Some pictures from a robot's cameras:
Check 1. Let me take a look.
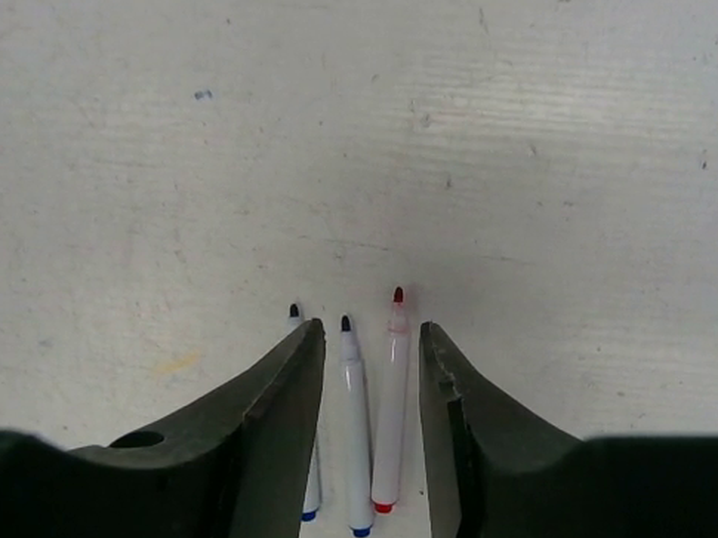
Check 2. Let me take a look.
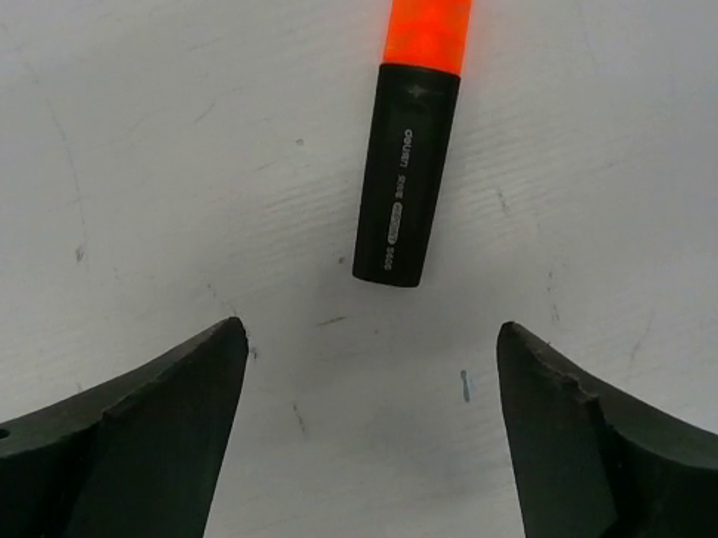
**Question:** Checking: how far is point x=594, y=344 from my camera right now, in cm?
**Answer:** Looks like 20.7 centimetres.

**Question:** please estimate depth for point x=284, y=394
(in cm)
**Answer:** The camera is 21.8 centimetres from point x=284, y=394.

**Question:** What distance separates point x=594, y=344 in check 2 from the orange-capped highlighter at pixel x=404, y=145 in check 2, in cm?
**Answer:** Approximately 10.0 centimetres.

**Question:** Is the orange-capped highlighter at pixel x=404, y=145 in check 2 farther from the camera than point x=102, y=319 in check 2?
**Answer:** No.

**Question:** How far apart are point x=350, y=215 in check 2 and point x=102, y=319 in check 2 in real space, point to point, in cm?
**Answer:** That's roughly 10.1 centimetres.

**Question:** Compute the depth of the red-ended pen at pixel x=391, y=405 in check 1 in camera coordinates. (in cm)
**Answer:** I'd say 21.7 centimetres.

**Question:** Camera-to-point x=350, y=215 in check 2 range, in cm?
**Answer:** 21.1 centimetres, roughly.

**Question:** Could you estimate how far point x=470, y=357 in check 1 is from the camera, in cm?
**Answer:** Maybe 20.9 centimetres.

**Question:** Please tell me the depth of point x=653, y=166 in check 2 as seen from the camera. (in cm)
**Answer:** I'd say 20.0 centimetres.

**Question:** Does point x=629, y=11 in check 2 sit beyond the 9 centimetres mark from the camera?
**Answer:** Yes.

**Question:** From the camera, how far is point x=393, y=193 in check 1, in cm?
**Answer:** Estimated at 20.6 centimetres.

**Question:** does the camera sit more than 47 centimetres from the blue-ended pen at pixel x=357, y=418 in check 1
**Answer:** No.

